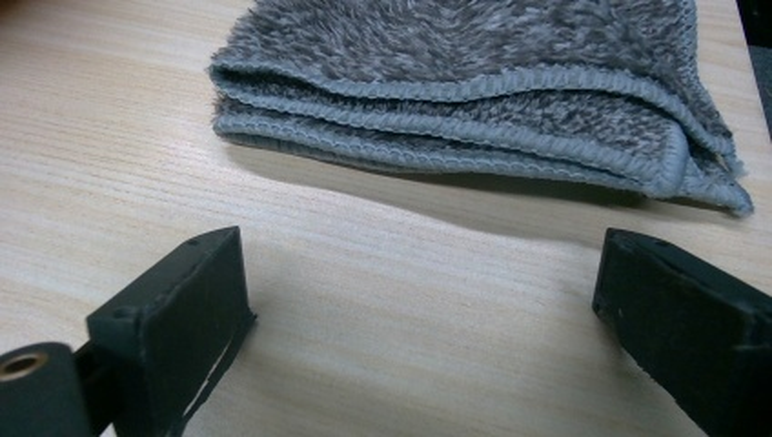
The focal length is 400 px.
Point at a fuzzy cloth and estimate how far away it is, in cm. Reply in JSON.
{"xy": [528, 88], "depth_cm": 9.7}
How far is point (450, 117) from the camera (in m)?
0.102
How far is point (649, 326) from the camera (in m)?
0.074
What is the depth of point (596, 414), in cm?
8.9
